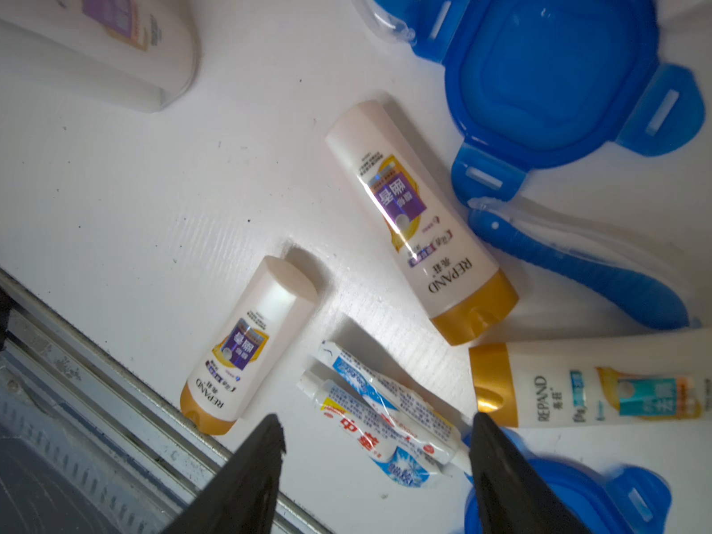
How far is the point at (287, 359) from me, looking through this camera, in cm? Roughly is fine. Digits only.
20
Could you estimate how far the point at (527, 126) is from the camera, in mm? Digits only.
136
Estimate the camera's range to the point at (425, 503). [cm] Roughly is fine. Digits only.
19
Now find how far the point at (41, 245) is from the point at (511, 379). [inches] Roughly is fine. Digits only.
14
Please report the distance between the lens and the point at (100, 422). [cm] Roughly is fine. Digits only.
26
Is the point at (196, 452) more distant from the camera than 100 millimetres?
Yes.
